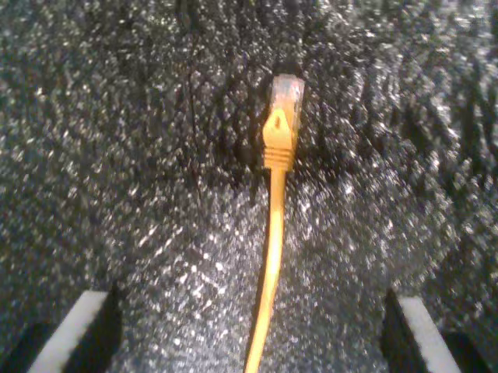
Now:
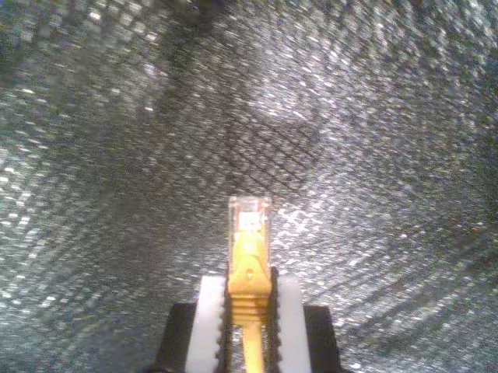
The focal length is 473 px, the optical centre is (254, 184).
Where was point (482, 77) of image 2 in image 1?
[430, 283]
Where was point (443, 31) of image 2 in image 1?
[390, 224]
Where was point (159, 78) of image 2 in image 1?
out of view
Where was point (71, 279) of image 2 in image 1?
out of view
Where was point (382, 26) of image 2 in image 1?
[308, 207]
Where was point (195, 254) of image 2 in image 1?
out of view
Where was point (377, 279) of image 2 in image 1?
out of view
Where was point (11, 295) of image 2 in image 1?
out of view
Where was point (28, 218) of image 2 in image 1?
out of view
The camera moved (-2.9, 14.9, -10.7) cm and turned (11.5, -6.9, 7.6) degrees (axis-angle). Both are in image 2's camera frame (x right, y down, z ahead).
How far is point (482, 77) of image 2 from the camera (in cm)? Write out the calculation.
In image 1: (430, 283)
Lens distortion: small
Without the rotation = (430, 283) rotated by (-11.5, 6.9, -7.6) degrees = (532, 365)
Disparity in y = 365 - 77 = 288 px
Pixels from centre = 365 - 184 = 181 px
Depth = (focal length * move down - pixels from centre * move ahead) / disparity = (473 * 14.9 - 181 * (-10.7)) / 288 = (7047.7 - (-1936.7)) / 288 = 8984.4 / 288 = 31.2 cm
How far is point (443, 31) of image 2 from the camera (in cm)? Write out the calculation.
In image 1: (390, 224)
Lens distortion: small
Without the rotation = (390, 224) rotated by (-11.5, 6.9, -7.6) degrees = (471, 302)
Disparity in y = 302 - 31 = 271 px
Pixels from centre = 302 - 184 = 118 px
Depth = (focal length * move down - pixels from centre * move ahead) / disparity = (473 * 14.9 - 118 * (-10.7)) / 271 = (7047.7 - (-1262.6)) / 271 = 8310.3 / 271 = 30.7 cm
